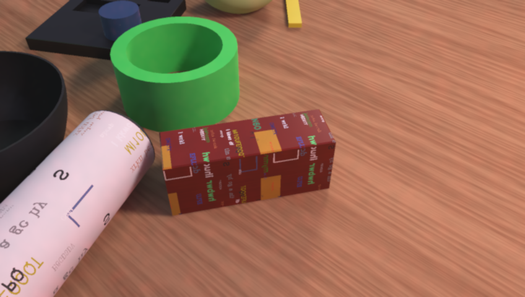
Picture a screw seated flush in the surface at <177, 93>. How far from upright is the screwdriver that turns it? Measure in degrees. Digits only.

90

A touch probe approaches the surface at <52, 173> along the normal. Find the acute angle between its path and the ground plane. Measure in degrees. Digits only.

90

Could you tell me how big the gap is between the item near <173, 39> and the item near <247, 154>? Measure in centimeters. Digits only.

4.7

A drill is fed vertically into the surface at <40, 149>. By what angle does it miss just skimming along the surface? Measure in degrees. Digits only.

15

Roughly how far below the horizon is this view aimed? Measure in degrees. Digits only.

43

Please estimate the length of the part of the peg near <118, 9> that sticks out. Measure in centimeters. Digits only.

2.3

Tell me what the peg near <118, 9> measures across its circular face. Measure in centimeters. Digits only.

3.7

